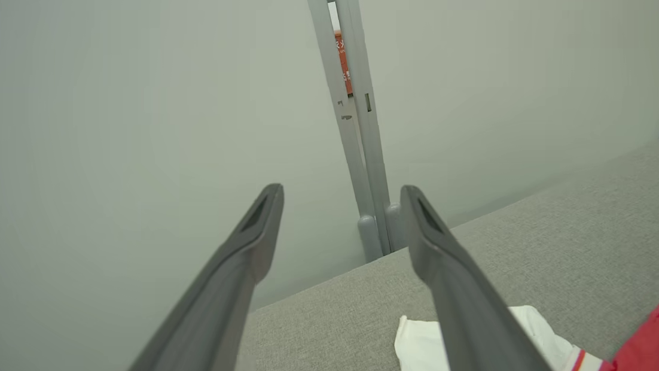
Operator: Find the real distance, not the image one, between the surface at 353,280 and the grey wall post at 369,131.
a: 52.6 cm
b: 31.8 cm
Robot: b
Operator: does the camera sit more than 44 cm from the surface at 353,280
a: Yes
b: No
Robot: b
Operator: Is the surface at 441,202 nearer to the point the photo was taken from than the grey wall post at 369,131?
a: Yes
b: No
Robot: b
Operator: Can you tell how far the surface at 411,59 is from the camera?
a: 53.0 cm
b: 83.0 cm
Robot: a
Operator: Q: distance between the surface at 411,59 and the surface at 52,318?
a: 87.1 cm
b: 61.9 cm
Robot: a
